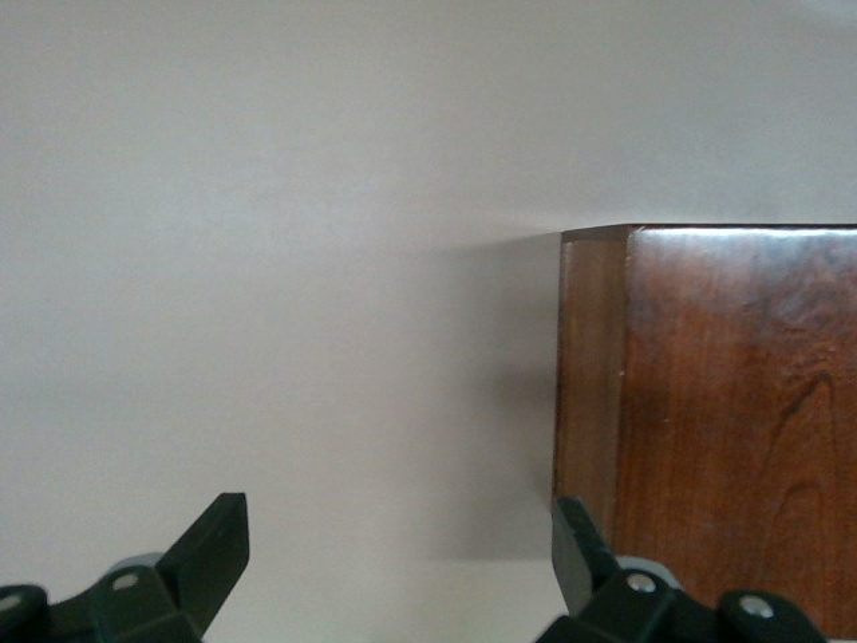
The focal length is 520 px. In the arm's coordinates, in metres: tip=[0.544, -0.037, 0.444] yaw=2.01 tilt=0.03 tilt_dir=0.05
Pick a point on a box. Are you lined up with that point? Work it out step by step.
Box: at (723, 429)
Spot straight below the gripper: (428, 337)
Gap right in the image ≈ 0.235 m
Gap up in the image ≈ -0.051 m
Image right, in the arm's axes = (cos(yaw), sin(yaw)) = (cos(2.01), sin(2.01)) = (-0.425, 0.905)
Image up, in the arm's axes = (-sin(yaw), cos(yaw)) = (-0.905, -0.425)
Move = gap right · image right + gap up · image up = 0.235 · (-0.425, 0.905) + (-0.051) · (-0.905, -0.425) = (-0.054, 0.234) m
New position = tip + move = (0.544, -0.037) + (-0.054, 0.234) = (0.490, 0.197) m
Length of the move = √((-0.054)² + 0.234²) = 0.240 m
Lined up (within 0.02 m)? 0.240 ≥ 0.02, so no
